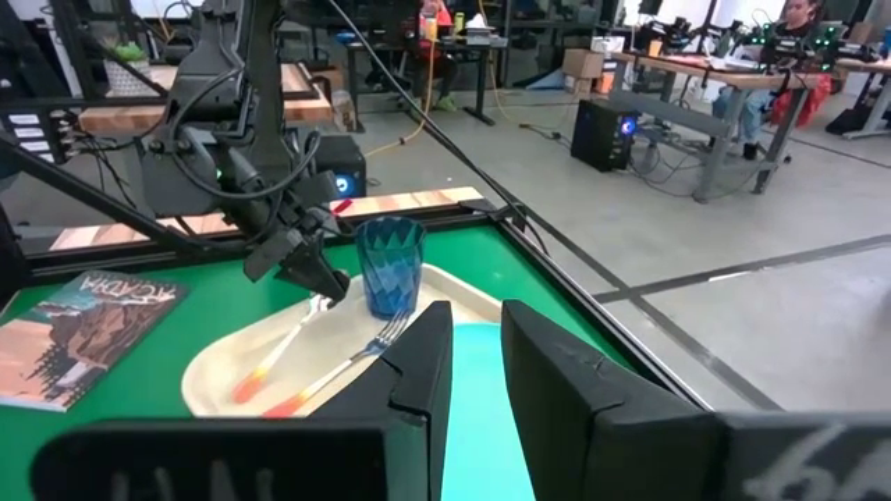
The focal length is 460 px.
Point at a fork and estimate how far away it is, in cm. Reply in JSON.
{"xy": [295, 402], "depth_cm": 46.9}
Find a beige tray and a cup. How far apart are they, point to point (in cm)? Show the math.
Beige tray: at (338, 333), depth ≈ 56.6 cm
Cup: at (387, 235), depth ≈ 59.4 cm
Difference across the image ≈ 13.4 cm
Depth difference = 59.4 - 56.6 = 2.8 cm
Total distance = sqrt(difference across the image^2 + depth difference^2) = sqrt(13.4^2 + 2.8^2) = 13.7 cm
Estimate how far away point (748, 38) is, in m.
3.072
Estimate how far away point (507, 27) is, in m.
4.887
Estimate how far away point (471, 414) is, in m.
0.463
